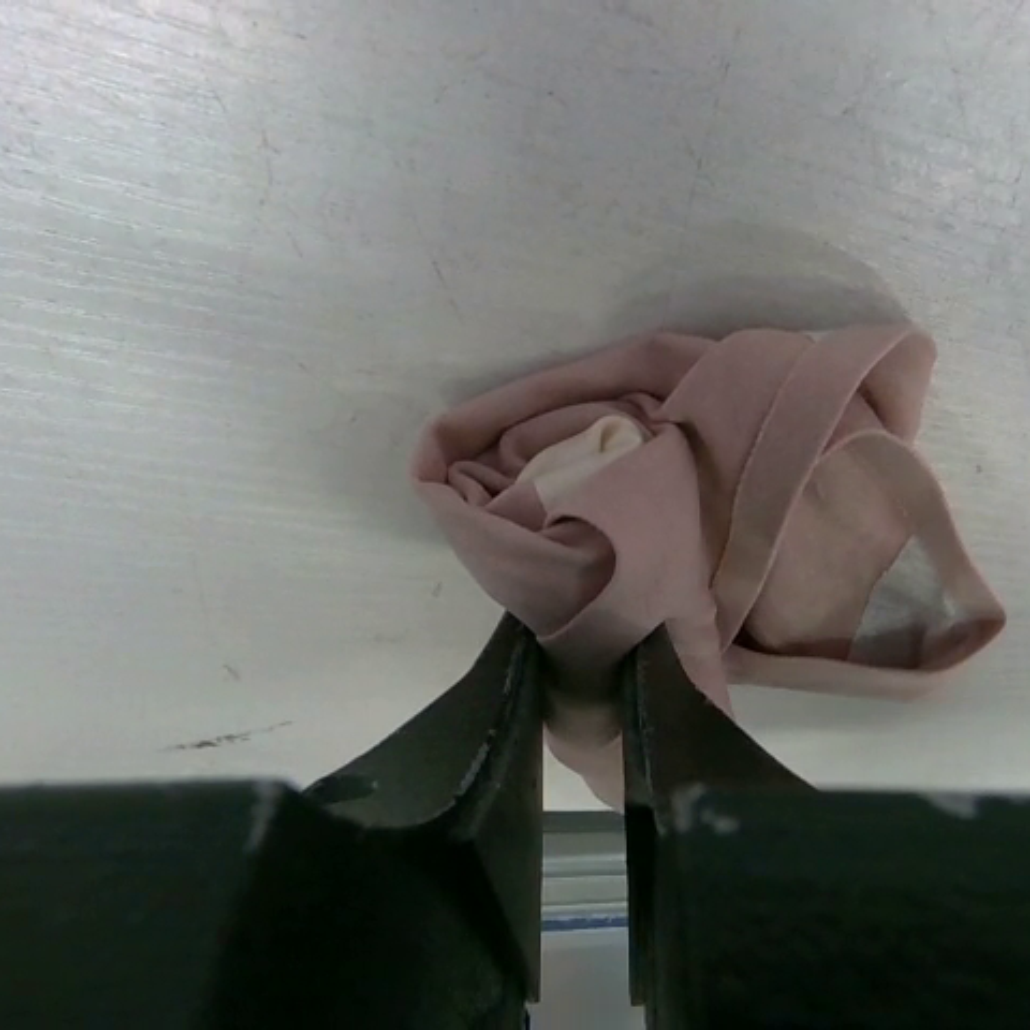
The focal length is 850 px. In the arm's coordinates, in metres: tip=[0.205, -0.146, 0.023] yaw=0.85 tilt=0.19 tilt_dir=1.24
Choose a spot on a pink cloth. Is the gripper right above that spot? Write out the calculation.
Pink cloth: pixel (730, 492)
Where the gripper would land: (595, 621)
Gap right in the picture ≈ 0.021 m
Gap up in the picture ≈ 0.029 m
Picture right, in the arm's axes = (cos(yaw), sin(yaw)) = (cos(0.85), sin(0.85)) = (0.660, 0.751)
Picture up, in the arm's axes = (-sin(yaw), cos(yaw)) = (-0.751, 0.660)
Move = gap right * picture right + gap up * picture up = 0.021 * (0.660, 0.751) + 0.029 * (-0.751, 0.660) = (-0.008, 0.035) m
New position = tip + move = (0.205, -0.146) + (-0.008, 0.035) = (0.197, -0.111) m
Length of the move = sqrt((-0.008)^2 + 0.035^2) = 0.036 m
Lined up (within 0.02 m)? 0.036 >= 0.02, so no
